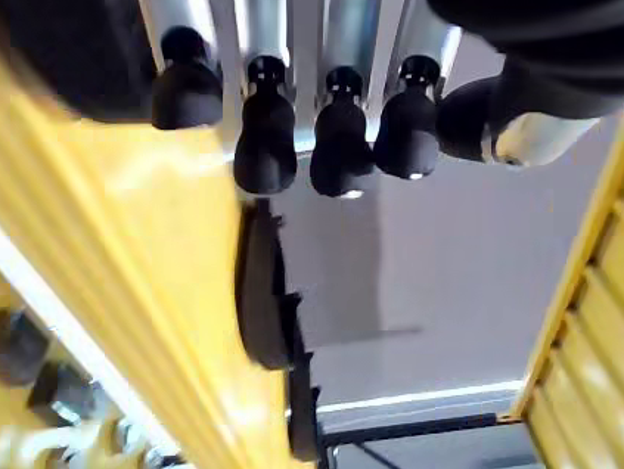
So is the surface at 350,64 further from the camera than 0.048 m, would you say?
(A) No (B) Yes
B
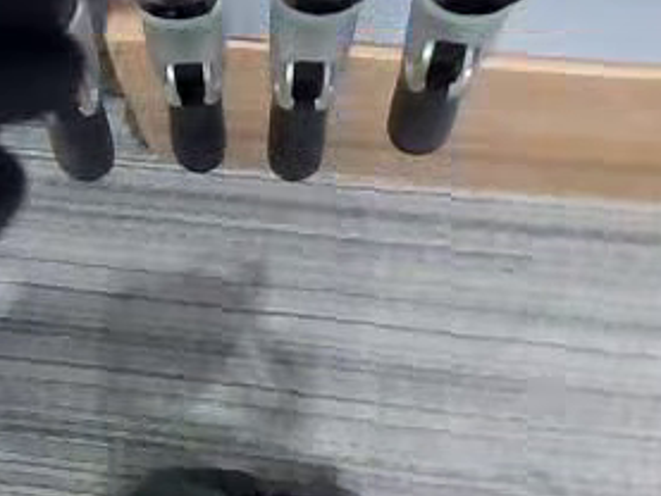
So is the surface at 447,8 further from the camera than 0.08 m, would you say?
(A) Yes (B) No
A
